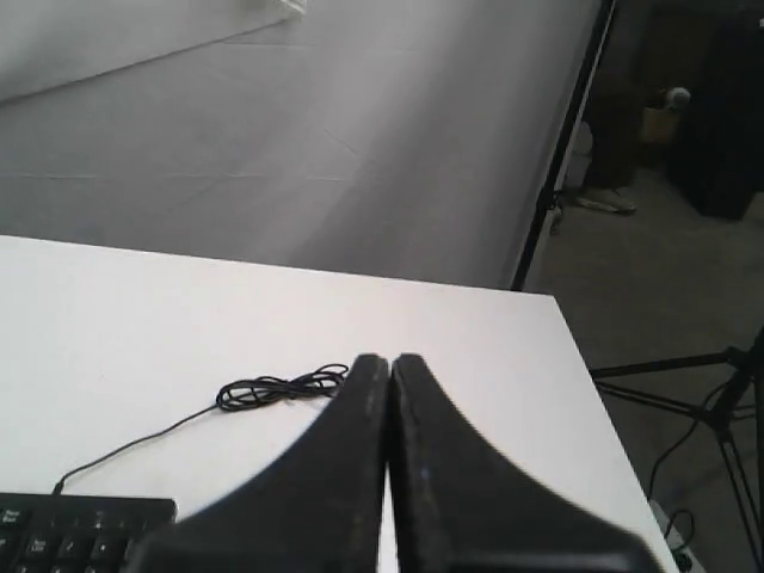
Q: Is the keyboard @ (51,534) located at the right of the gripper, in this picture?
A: No
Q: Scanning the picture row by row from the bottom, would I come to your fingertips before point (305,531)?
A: No
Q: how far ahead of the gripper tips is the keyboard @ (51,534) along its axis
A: About 0.186 m
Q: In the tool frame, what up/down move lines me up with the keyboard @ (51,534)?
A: Down 0.212 m
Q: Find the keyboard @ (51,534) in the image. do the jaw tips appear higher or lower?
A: Higher
